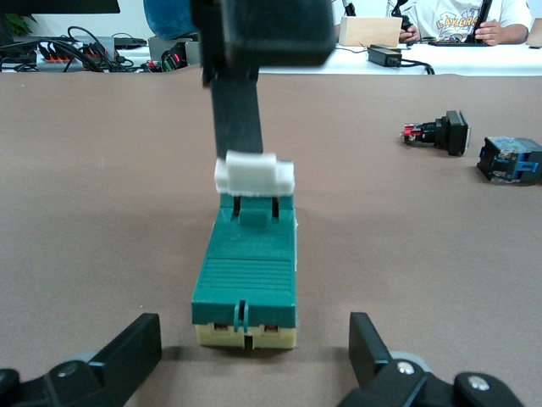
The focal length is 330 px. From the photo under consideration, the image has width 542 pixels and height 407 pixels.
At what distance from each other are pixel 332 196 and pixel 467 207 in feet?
0.34

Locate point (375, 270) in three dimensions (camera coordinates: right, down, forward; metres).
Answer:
(0.059, 0.037, 0.191)

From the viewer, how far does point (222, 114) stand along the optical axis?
17.3 cm

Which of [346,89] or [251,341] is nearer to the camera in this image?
[251,341]

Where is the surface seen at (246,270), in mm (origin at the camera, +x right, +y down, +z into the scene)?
(-12, 29, 148)

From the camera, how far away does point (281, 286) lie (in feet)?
0.46

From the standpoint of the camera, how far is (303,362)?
142 mm

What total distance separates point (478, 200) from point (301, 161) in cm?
15.4

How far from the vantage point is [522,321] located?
0.16m

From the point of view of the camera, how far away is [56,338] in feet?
0.49

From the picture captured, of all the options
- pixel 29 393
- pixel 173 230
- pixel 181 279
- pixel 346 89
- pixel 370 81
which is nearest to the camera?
pixel 29 393

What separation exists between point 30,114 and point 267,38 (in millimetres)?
460

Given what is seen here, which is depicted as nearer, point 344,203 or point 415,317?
point 415,317

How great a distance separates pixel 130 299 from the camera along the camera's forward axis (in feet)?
0.56

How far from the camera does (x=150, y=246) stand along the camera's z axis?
0.682 ft

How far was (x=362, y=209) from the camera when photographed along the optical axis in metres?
0.25

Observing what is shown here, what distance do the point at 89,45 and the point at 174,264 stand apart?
2.496ft

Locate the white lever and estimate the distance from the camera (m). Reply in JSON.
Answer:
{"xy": [253, 173], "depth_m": 0.168}
